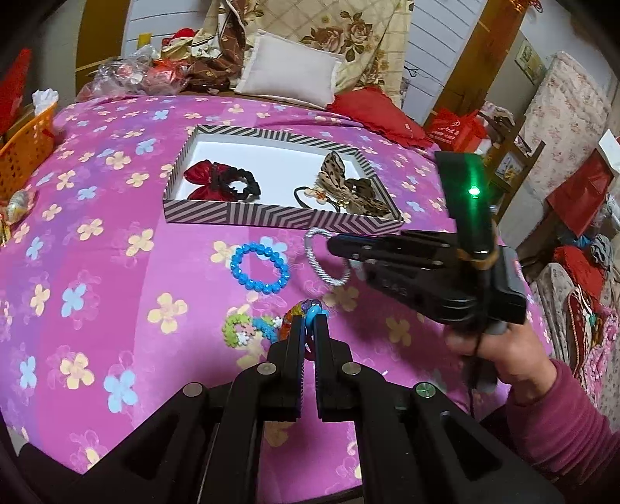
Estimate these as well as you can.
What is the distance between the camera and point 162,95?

It's roughly 51.4 centimeters from the lens.

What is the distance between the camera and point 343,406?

It's roughly 6.6 centimeters from the lens.

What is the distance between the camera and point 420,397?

It's roughly 6.1 centimeters from the lens.

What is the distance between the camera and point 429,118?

It's roughly 114.5 centimeters from the lens.

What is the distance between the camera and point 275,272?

It's roughly 25.5 centimeters from the lens.

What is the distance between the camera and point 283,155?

It's roughly 41.1 centimeters from the lens.

